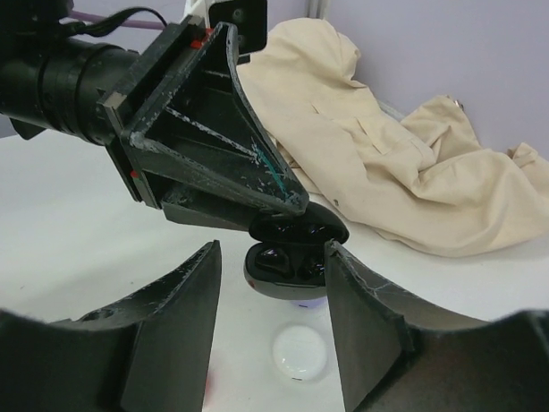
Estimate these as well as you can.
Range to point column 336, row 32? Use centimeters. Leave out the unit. 64.5
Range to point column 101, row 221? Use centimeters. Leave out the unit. 42.2
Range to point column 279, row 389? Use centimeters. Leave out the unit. 30.3
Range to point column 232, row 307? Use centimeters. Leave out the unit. 35.5
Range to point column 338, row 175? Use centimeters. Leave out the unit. 44.7
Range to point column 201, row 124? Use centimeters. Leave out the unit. 17.2
